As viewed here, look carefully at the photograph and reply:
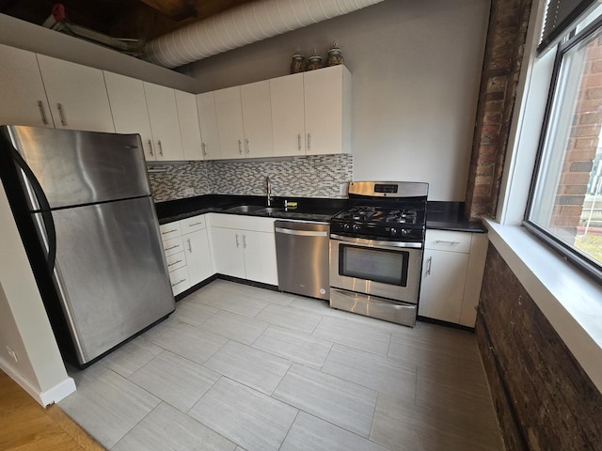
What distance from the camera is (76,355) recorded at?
177cm

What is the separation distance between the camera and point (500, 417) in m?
1.34

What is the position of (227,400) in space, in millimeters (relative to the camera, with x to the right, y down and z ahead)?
(-456, 1084, 1554)

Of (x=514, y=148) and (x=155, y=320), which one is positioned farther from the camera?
(x=155, y=320)

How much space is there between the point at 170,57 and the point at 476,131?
3.16 metres

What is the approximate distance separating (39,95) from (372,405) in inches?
122

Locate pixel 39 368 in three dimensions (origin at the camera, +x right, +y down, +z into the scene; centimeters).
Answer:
(-158, 87, 152)

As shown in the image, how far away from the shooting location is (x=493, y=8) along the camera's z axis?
1898 millimetres

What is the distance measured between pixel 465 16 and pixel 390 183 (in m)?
1.42

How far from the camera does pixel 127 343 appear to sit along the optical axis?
206cm

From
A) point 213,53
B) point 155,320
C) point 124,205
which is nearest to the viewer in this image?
point 124,205

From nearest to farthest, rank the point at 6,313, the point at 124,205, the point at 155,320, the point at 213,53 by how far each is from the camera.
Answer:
the point at 6,313
the point at 124,205
the point at 155,320
the point at 213,53

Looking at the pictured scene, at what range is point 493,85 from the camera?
1853 mm

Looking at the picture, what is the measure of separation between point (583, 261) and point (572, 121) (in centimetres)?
80

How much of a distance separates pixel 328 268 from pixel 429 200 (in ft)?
3.86

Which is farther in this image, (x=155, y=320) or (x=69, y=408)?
(x=155, y=320)

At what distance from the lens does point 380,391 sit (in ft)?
5.18

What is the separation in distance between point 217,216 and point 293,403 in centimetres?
202

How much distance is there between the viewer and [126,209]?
74.5 inches

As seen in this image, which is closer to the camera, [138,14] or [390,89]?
[390,89]

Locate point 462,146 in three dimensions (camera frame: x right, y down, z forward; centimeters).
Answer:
(144, -71, 225)

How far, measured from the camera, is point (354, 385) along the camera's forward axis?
5.33 feet

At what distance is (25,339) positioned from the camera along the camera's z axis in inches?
57.4
